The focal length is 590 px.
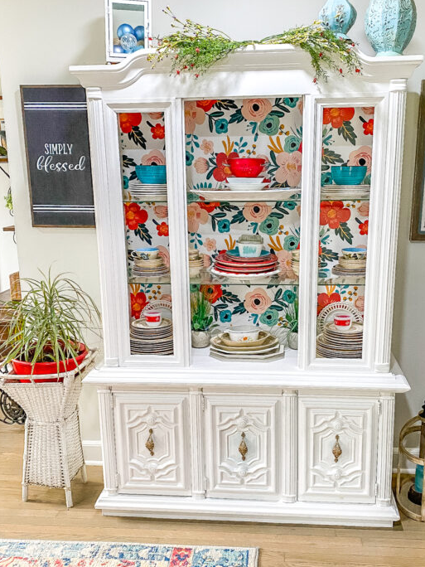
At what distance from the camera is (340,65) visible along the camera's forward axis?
2.32 meters

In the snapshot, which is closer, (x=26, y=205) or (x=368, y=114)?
(x=368, y=114)

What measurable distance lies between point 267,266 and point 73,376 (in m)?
1.04

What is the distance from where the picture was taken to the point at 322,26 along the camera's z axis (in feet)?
8.02

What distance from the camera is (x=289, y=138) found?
107 inches

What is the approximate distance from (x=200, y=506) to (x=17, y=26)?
95.5 inches

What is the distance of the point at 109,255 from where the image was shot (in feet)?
8.55

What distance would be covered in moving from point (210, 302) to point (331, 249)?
0.70 meters

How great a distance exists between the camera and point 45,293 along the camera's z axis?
2.81 metres

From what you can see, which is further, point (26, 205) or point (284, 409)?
point (26, 205)

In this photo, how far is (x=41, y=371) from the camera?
2729 mm

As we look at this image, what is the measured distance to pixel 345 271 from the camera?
254cm

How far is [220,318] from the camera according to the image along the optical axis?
2.95 metres

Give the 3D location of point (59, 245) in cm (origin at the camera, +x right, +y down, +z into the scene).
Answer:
(-80, -19, 310)

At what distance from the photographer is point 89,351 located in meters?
2.92

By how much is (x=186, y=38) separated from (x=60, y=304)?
1.35 metres

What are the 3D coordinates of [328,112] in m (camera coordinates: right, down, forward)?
(0.48, -0.70, 2.42)

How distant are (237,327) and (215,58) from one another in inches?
48.2

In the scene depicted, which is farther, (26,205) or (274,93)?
(26,205)

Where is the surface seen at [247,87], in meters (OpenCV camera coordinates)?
(0.14, -0.79, 2.40)

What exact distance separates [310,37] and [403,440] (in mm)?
2059
